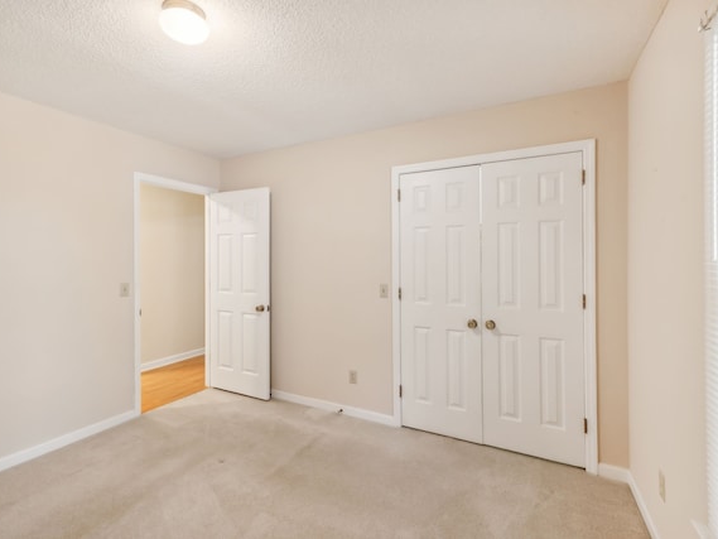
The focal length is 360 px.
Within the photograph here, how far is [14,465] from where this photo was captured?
228 cm

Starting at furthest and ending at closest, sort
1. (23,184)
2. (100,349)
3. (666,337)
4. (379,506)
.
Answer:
1. (100,349)
2. (23,184)
3. (379,506)
4. (666,337)

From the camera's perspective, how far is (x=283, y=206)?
3479mm

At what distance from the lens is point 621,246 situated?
2.27 m

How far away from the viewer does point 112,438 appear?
2.67m

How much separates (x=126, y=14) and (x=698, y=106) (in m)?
2.31

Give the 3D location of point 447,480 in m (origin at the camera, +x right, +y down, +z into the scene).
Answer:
(0.54, 1.31, 2.23)

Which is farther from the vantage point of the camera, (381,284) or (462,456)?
(381,284)

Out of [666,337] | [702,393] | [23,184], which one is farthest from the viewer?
[23,184]

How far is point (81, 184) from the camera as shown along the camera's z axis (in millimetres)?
2669

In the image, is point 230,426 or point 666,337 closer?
point 666,337

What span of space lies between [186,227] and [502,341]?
4.41 meters

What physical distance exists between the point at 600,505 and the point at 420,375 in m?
1.28

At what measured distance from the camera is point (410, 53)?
194 cm

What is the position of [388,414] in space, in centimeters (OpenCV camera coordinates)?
(24, 123, 302)

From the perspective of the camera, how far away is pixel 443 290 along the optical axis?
278 cm

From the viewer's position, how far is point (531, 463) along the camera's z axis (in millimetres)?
2422

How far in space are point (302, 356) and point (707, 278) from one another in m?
2.88

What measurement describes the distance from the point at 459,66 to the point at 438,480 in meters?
2.49

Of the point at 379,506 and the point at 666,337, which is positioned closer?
the point at 666,337

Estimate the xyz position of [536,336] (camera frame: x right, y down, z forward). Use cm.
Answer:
(121, 46, 250)

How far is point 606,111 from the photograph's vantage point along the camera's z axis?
231 cm

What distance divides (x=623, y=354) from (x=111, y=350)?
376 centimetres
